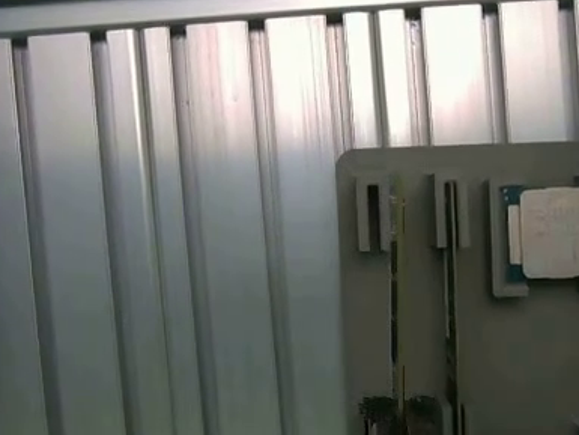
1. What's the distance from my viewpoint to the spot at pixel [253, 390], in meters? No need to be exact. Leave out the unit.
0.30
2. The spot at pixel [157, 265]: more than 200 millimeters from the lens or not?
Yes
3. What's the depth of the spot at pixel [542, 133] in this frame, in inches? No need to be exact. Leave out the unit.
11
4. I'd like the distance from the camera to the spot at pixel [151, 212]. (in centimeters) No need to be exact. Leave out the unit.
31
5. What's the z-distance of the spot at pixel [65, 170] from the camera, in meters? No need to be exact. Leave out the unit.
0.31
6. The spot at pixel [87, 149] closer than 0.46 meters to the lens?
Yes
